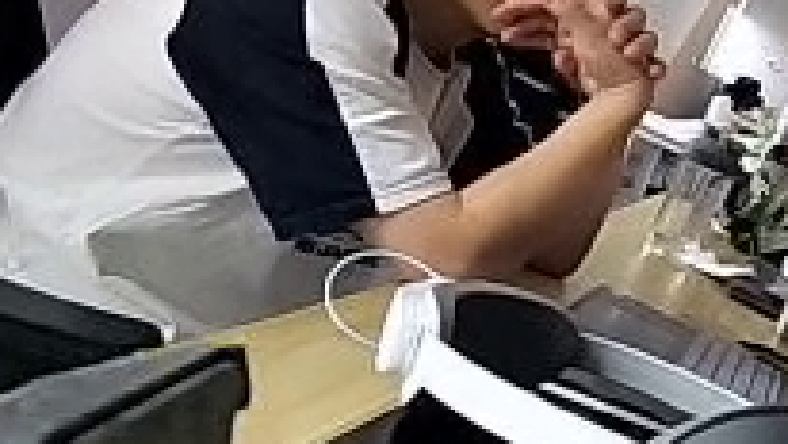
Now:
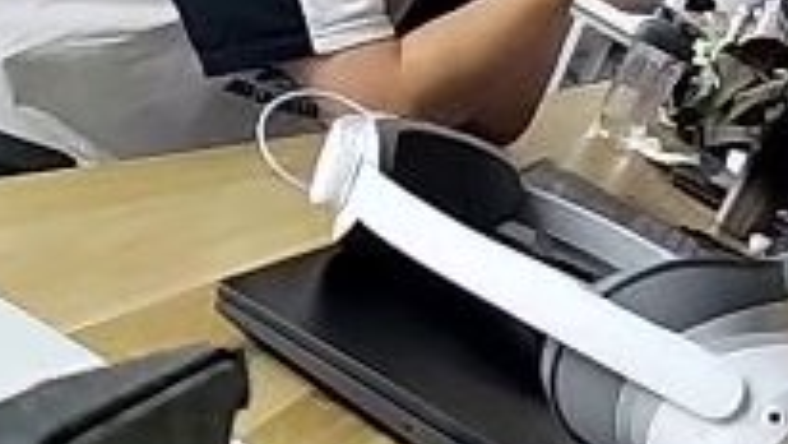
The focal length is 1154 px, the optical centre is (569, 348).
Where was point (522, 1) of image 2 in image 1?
[573, 152]
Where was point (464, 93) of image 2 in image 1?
[522, 240]
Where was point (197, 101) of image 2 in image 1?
[269, 260]
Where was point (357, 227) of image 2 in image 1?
[422, 394]
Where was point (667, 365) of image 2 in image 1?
out of view
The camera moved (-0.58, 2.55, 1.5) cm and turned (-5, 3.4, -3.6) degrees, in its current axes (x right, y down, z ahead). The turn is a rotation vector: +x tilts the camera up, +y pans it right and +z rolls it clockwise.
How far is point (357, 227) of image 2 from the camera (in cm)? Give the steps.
Match in image 1: (422, 394)
Lens distortion: small
Without the rotation = (422, 394) rotated by (5, -3.4, 3.6) degrees = (352, 282)
Parallax in y = 282 − 227 = 55 px
Pixels from centre = 282 − 348 = -66 px
Depth = (focal length × move down − pixels from centre × move ahead) ÷ parallax = (1154 × 2.55 − (-66) × 1.5) ÷ 55 = (2942.7 − (-99)) ÷ 55 = 3041.7 ÷ 55 = 55.3 cm
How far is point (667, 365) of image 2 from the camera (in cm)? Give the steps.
Match in image 1: out of view, so can't triangulate
Estimated depth ≈ 48.8 cm
